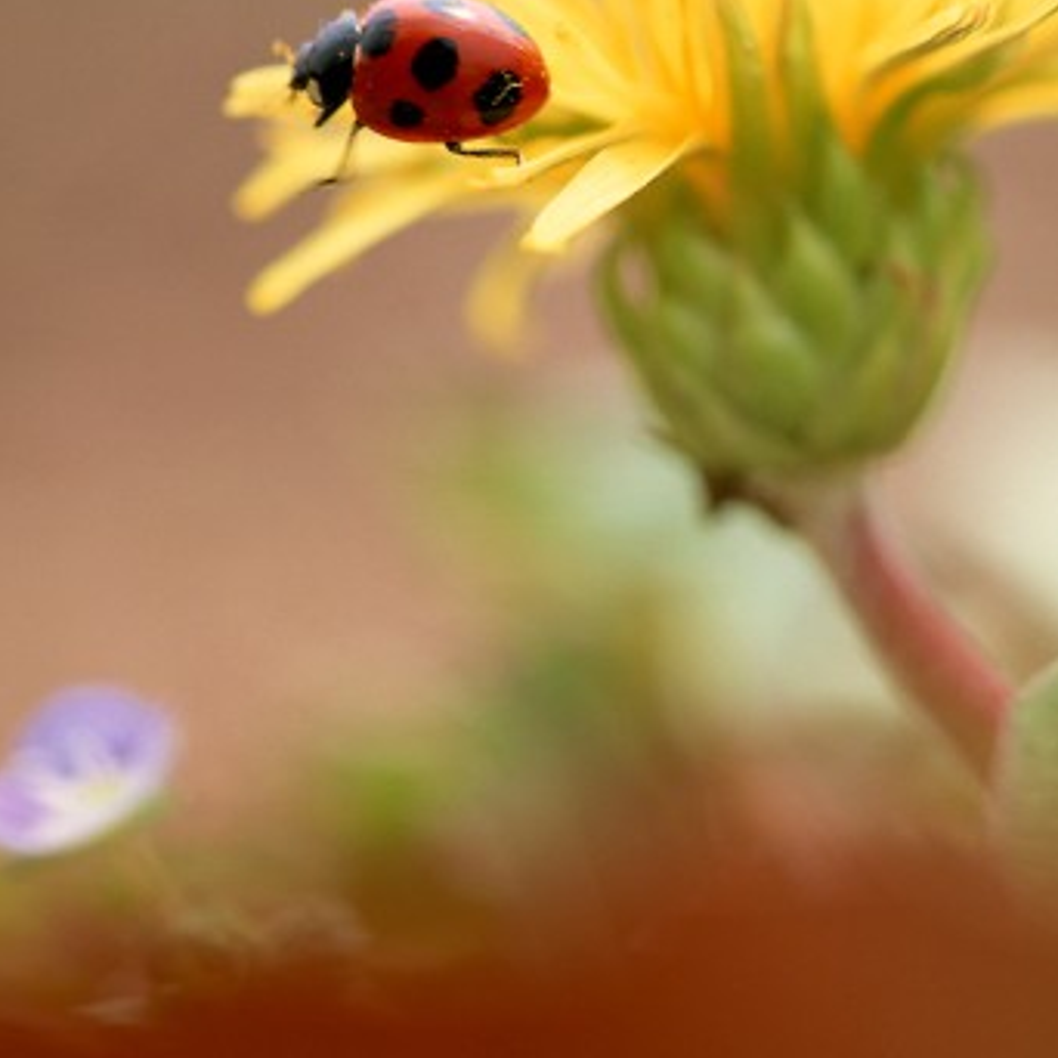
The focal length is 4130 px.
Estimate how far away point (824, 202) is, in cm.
13.0
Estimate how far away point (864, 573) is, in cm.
13.8
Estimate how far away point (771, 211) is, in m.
0.130
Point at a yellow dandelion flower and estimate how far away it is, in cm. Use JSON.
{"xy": [765, 44], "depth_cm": 12.7}
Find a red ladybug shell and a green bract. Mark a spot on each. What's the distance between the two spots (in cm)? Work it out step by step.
Red ladybug shell: pixel (443, 69), depth: about 12.3 cm
Green bract: pixel (799, 304), depth: about 12.9 cm
Gap in the image plane: about 1.2 cm
Depth gap = 12.9 - 12.3 = 0.6 cm
Straight-line distance = sqrt(gap in the image plane^2 + depth gap^2) = sqrt(1.2^2 + 0.6^2) = 1.3 cm
